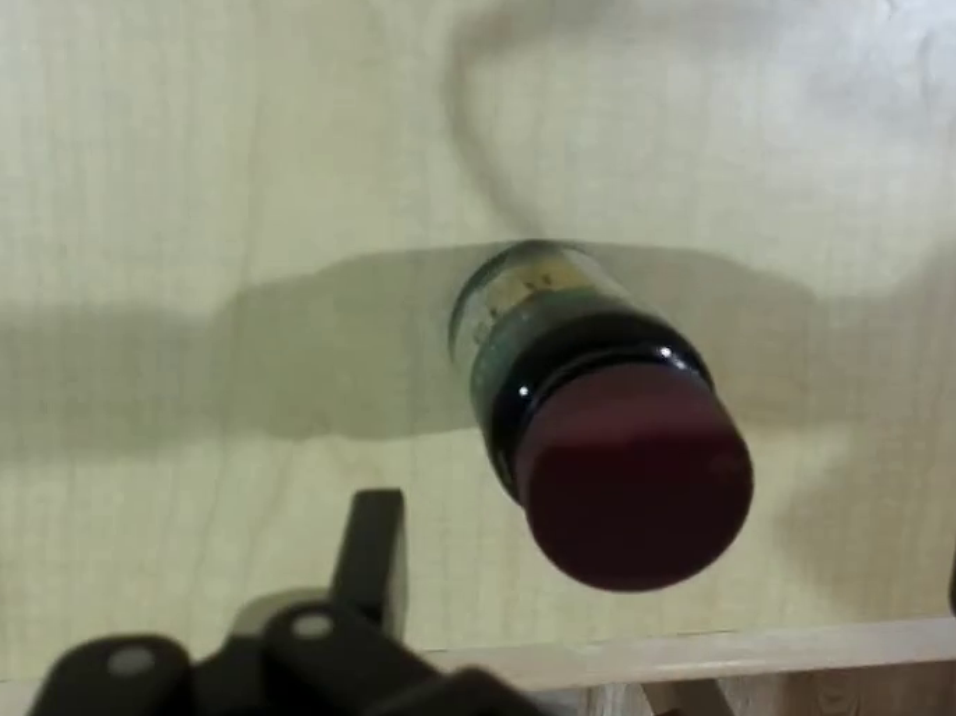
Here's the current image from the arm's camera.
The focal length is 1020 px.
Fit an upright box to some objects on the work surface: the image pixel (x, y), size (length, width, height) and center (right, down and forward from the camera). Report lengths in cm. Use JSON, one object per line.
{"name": "dark bottle with red cap", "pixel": [626, 467], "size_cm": [4.5, 4.1, 9.6], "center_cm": [1.9, 0.5, 21.8]}

